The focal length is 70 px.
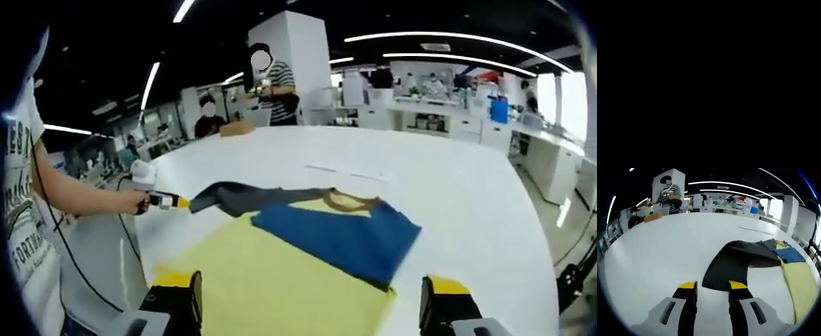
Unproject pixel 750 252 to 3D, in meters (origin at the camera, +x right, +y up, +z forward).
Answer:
(0.111, -0.004, 0.193)

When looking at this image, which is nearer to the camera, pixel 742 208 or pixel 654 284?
pixel 654 284

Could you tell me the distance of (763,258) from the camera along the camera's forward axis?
18.5 cm

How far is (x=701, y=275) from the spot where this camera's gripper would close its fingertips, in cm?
3.8

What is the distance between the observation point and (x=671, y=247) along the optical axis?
0.249 metres

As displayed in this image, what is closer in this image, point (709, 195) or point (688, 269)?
point (688, 269)

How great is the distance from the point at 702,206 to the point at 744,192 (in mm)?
4641

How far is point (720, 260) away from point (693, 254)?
88 millimetres

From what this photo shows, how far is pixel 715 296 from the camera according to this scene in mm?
117

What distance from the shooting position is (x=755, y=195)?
3.919m

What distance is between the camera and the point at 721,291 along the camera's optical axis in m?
0.123

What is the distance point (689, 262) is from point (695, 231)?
21.5cm

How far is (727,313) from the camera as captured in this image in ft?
0.288

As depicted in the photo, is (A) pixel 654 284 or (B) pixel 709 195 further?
(B) pixel 709 195

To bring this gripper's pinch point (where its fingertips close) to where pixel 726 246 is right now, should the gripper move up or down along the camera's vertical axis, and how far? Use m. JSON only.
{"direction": "up", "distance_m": 0.063}

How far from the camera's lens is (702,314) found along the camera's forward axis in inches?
3.39

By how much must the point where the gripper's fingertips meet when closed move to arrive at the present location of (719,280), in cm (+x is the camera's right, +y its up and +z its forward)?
(1.6, -0.8, 1.7)

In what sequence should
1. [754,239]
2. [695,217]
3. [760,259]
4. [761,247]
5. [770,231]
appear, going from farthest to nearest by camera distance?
[695,217] → [770,231] → [754,239] → [761,247] → [760,259]

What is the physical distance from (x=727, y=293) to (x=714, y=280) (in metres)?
0.036

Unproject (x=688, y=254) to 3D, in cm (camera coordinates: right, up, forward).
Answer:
(-7.2, -0.9, 22.0)

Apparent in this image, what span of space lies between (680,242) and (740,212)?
90.86 inches

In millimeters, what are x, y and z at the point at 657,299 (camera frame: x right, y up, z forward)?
(-108, -95, 91)

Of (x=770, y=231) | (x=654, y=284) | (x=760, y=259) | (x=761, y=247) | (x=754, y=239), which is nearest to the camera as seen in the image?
(x=654, y=284)

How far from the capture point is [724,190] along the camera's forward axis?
417.7cm

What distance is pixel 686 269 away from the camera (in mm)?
169

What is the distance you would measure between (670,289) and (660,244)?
237 millimetres

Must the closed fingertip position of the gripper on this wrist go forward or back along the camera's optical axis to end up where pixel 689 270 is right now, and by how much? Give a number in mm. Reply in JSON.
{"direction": "forward", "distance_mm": 42}
